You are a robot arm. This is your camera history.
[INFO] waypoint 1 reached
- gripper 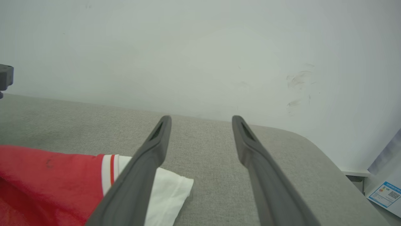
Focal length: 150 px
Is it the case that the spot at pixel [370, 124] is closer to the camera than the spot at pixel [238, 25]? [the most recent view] nope
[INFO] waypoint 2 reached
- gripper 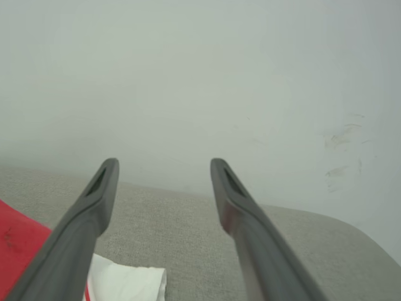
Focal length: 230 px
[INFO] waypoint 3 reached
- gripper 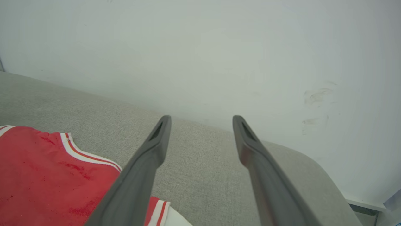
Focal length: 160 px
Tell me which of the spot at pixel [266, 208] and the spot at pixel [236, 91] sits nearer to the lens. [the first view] the spot at pixel [266, 208]
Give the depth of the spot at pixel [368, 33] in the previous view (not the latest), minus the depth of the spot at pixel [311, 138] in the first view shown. -5.1in
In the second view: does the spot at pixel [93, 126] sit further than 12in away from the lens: yep
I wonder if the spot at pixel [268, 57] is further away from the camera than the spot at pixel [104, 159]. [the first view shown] yep
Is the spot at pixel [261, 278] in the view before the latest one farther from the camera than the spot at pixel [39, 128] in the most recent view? nope
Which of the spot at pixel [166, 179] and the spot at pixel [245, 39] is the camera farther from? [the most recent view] the spot at pixel [245, 39]
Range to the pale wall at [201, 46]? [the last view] 19.9in
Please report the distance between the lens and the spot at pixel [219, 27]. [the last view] 18.5in
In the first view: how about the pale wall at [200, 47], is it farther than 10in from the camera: yep
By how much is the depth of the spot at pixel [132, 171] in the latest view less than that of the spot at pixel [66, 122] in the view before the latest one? 20.1in
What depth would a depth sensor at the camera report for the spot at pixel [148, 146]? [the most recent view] 3.3in
